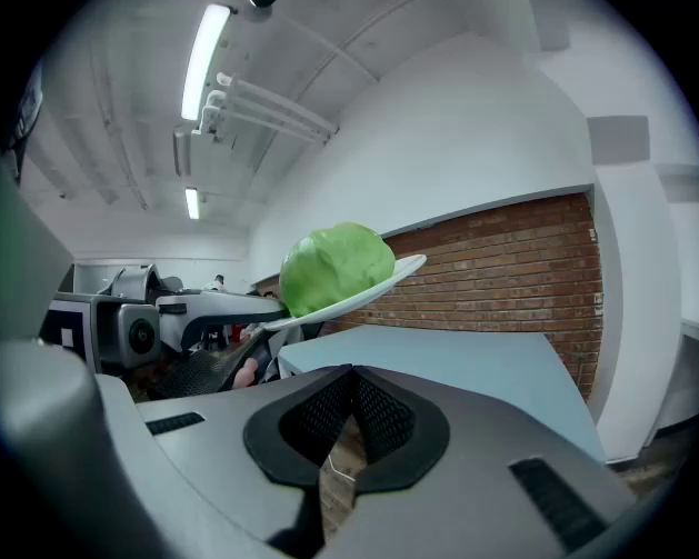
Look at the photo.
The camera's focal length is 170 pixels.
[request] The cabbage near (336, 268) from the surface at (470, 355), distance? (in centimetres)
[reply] 72.0 centimetres
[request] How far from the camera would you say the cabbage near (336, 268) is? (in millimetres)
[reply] 89 millimetres
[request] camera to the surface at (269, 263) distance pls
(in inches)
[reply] 109.2 inches
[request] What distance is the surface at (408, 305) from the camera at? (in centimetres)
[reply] 108.8 centimetres
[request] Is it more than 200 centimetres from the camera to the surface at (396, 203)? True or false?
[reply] False
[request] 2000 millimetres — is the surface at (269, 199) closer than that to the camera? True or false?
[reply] False
